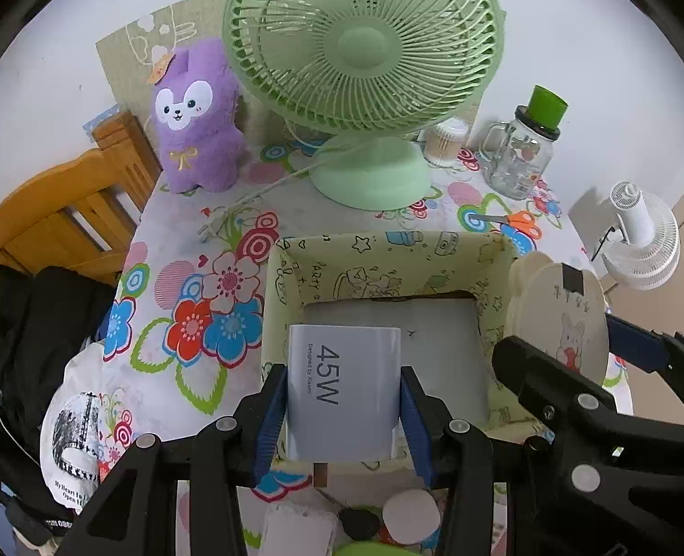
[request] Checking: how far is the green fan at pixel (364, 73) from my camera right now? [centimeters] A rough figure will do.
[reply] Maybe 16 cm.
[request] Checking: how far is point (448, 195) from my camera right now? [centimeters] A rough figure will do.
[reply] Maybe 37 cm.
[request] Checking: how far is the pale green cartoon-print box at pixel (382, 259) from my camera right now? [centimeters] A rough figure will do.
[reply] Maybe 21 cm.
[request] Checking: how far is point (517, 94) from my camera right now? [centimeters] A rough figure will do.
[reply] Maybe 34 cm.
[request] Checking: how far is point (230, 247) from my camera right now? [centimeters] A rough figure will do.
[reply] Maybe 31 cm.
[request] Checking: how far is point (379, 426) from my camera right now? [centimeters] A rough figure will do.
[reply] Maybe 10 cm.
